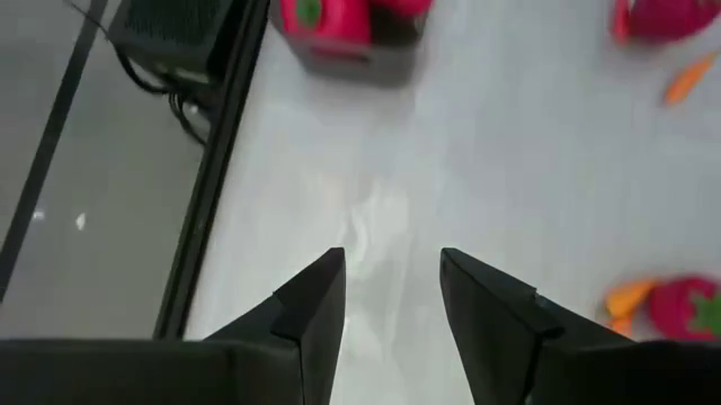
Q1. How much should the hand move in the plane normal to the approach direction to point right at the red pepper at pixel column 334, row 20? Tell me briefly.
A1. Adjust 3.6 cm to the left and 9.9 cm up.

